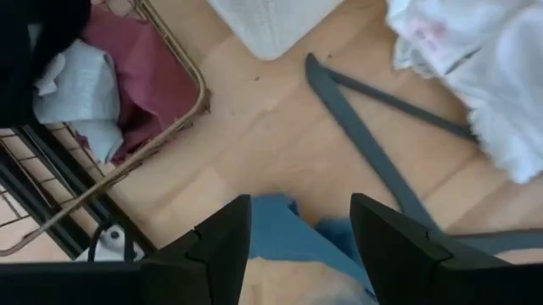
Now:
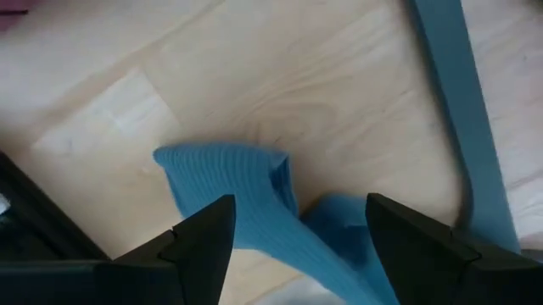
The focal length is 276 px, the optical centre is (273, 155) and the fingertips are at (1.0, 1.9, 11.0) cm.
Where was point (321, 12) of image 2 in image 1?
[298, 125]
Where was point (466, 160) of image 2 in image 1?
[389, 185]
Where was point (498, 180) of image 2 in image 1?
[412, 194]
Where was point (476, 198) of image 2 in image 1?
[404, 207]
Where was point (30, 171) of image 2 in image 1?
[150, 235]
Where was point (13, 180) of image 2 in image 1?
[144, 241]
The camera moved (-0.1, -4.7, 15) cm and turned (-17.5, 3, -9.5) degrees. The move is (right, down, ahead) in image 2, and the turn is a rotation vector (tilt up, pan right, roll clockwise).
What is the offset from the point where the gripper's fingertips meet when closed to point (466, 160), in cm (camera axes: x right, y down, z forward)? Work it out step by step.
Match in image 1: (389, 185)
Lens distortion: small
Corrected for the turn = (389, 185) rotated by (17.5, -3, 9.5) degrees = (373, 118)
Shift in x = 373 − 466 = -93 px
Pixels from centre = 373 − 273 = 100 px
Depth = (focal length × move right − pixels from centre × move ahead) / shift = (276 × (-0.1) − 100 × 15) / (-93) = (-27.6 − 1500) / (-93) = -1527.6 / (-93) = 16.4 cm
Right of the camera ≈ 11.6 cm
Down from the camera ≈ 0.3 cm
From the fingertips = (right, down, depth) − fingertips = (11.6, 0.3, 16.4) − (1.0, 1.9, 11.0) = (10.6, -1.6, 5.4) cm
Between the fingers? no
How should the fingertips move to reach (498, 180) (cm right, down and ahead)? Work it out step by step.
Match in image 1: (412, 194)
Lens distortion: small
Corrected for the turn = (412, 194) rotated by (17.5, -3, 9.5) degrees = (392, 130)
Shift in x = 392 − 498 = -106 px
Pixels from centre = 392 − 273 = 119 px
Depth = (focal length × move right − pixels from centre × move ahead) / shift = (276 × (-0.1) − 119 × 15) / (-106) = (-27.6 − 1785) / (-106) = -1812.6 / (-106) = 17.1 cm
Right of the camera ≈ 14.2 cm
Down from the camera ≈ 1.5 cm
From the fingertips = (right, down, depth) − fingertips = (14.2, 1.5, 17.1) − (1.0, 1.9, 11.0) = (13.2, -0.4, 6.1) cm
Between the fingers? no
